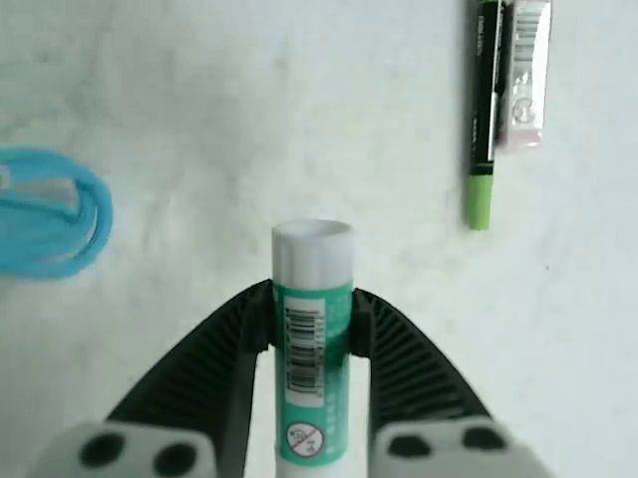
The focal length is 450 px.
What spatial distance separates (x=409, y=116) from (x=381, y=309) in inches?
4.04

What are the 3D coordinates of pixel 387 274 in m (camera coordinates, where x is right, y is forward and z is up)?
(0.027, 0.206, -0.016)

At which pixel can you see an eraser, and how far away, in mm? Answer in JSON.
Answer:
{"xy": [525, 76], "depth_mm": 183}

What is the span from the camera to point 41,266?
0.613ft

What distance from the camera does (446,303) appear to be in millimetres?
211

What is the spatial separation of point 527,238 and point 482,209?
0.03m

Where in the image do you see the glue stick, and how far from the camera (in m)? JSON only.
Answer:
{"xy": [312, 270], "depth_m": 0.121}

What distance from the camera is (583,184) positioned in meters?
0.21

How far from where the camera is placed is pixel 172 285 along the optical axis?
0.20m

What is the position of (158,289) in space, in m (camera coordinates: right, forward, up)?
(-0.075, 0.200, -0.022)

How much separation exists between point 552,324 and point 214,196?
16.9 cm

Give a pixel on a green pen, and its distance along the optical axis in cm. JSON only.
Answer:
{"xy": [481, 119], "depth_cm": 18.8}

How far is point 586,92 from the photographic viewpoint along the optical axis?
7.81 inches

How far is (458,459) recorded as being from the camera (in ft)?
0.25

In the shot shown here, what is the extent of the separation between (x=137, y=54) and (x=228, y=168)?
0.06 m

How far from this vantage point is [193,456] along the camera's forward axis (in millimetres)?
76

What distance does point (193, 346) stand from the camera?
0.11 meters
